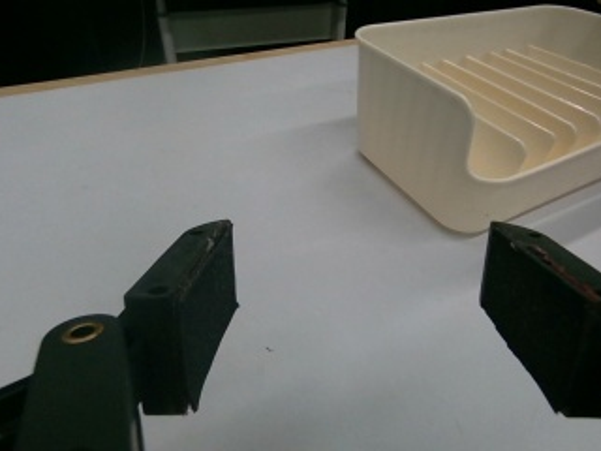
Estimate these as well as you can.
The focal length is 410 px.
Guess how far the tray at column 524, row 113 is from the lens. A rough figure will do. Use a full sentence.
From the viewpoint of this photo, the tray at column 524, row 113 is 26 centimetres away.
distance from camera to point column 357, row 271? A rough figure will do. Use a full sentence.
Looking through the camera, point column 357, row 271 is about 24 centimetres away.
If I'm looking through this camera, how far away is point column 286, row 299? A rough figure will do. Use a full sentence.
Point column 286, row 299 has a depth from the camera of 22 centimetres.
